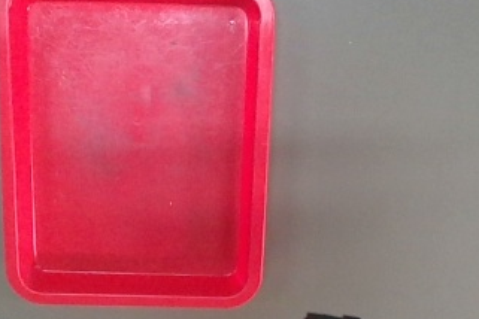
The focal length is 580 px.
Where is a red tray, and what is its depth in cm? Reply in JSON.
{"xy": [135, 81], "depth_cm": 58.5}
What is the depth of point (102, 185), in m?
0.606
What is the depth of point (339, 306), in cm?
63.6
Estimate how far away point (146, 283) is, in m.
0.614
